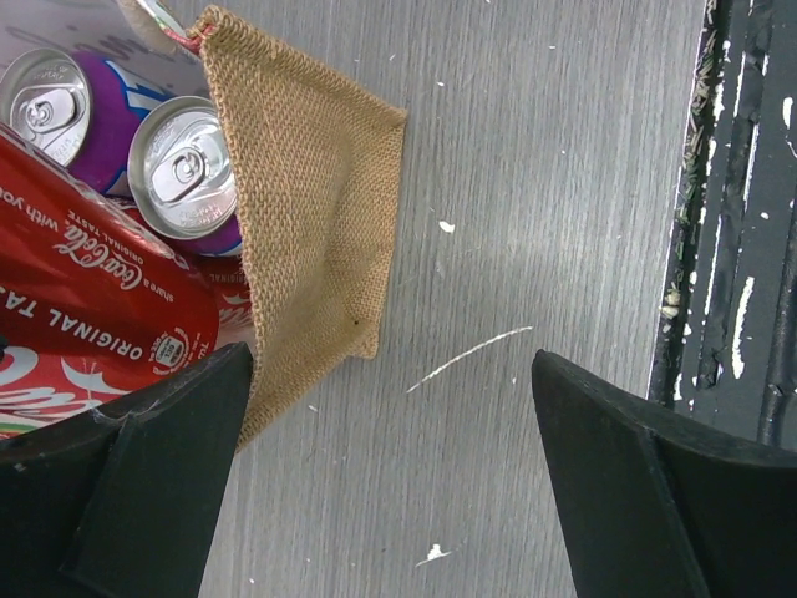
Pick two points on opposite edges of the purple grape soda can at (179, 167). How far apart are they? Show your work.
True size ≈ 5.8 cm
Endpoints: (170, 99), (192, 252)
Size in the image = sqrt((192 - 170)^2 + (252 - 99)^2) = 155 px
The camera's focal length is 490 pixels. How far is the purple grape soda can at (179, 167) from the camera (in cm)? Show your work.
Depth = focal length * true size / size in the image = 490 * 5.8 / 155 = 18.3 cm
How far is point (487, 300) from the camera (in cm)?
26.9
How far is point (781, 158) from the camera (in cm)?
23.0
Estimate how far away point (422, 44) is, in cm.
27.2
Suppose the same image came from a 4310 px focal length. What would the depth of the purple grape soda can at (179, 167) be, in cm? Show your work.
Depth = focal length * true size / size in the image = 4310 * 5.8 / 155 = 161.3 cm
